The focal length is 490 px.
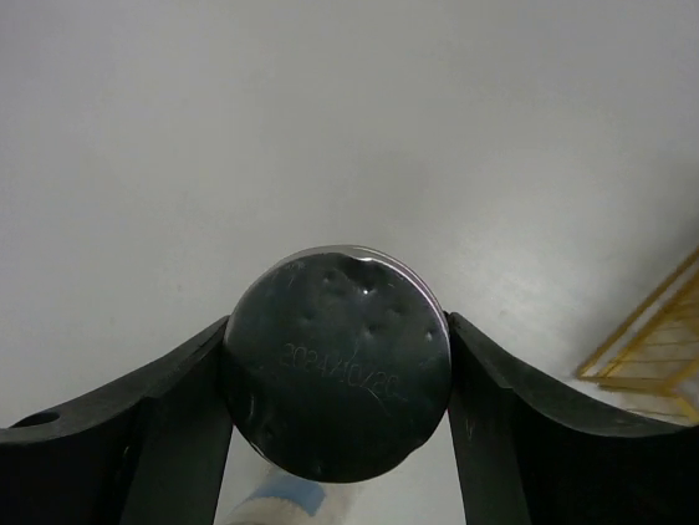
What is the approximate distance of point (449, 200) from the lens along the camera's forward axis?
0.365 m

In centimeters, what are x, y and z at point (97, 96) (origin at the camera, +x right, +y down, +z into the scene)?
(-20.7, -13.6, 40.5)

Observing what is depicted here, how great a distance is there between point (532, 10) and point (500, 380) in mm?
395

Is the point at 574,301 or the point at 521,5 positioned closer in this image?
the point at 574,301

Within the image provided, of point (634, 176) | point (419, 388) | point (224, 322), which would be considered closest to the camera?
point (419, 388)

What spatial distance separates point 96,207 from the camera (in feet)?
1.263

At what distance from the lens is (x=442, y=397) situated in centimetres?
11.5

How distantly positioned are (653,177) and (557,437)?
36.7cm

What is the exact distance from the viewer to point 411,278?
0.383ft

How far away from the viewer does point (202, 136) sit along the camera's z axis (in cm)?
39.0

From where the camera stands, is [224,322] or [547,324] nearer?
[224,322]

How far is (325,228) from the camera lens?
0.368m

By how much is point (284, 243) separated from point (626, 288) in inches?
9.78

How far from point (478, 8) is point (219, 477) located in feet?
1.319

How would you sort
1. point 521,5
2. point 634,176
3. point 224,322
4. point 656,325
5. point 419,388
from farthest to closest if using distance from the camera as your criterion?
1. point 521,5
2. point 634,176
3. point 656,325
4. point 224,322
5. point 419,388

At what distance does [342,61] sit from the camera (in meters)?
0.394

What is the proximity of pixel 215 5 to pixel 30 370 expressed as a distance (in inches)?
12.75

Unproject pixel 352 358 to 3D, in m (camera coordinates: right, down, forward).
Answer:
(0.001, 0.022, 0.113)

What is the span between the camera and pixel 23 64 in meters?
0.416

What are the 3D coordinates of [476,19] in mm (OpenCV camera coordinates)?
(103, -197, 394)

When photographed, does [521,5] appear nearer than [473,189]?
No

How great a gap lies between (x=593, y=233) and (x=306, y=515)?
270 mm

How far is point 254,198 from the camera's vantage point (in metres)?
0.377
